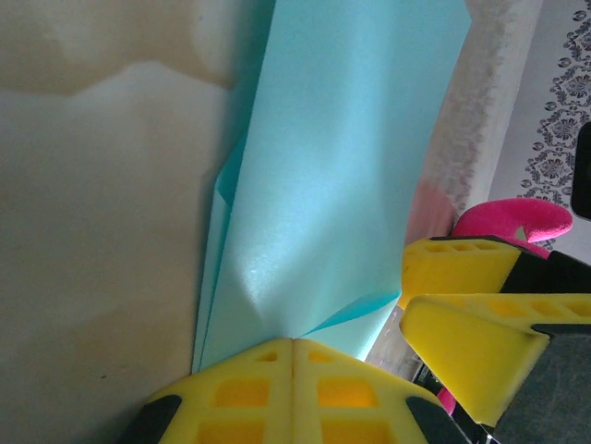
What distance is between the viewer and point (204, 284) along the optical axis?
6.8cm

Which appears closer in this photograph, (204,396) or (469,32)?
(204,396)

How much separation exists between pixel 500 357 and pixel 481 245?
0.083m

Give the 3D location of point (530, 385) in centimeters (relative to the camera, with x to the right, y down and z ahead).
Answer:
(6.9, 4.6, 10.3)

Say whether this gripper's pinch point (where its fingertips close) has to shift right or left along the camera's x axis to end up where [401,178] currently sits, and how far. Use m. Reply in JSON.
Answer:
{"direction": "right", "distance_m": 0.038}

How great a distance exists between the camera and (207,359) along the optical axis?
7.4cm

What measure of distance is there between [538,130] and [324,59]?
61.3cm

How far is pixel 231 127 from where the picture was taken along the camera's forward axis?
64mm

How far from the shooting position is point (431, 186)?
20.7cm

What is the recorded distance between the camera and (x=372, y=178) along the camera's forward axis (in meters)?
0.107

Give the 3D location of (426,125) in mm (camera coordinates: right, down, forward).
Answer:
(49, -36, 131)

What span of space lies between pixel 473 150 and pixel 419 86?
0.709ft

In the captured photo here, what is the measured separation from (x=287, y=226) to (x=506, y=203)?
0.291 m

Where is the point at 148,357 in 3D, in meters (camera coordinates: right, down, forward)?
(-0.024, 0.023, 0.062)

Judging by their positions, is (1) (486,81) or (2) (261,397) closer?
(2) (261,397)

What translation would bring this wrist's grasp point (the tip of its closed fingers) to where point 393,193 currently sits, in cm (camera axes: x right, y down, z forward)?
(3.5, -4.5, 2.9)

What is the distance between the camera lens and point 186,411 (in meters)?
0.060

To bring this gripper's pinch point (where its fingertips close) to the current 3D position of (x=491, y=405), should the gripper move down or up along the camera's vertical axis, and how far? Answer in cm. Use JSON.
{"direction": "down", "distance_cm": 1.9}

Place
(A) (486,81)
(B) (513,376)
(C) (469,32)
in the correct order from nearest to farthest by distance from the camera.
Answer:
(B) (513,376) < (C) (469,32) < (A) (486,81)

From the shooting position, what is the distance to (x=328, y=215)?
9.4 centimetres

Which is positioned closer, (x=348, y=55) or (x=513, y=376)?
(x=348, y=55)

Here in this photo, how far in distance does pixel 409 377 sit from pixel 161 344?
339 millimetres

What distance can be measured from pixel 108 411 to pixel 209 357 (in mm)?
21

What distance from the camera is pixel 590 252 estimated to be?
551 millimetres

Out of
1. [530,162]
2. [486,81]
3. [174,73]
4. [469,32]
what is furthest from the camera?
[530,162]

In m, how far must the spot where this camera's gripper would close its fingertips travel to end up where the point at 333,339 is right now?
0.030

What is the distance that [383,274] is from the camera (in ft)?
0.450
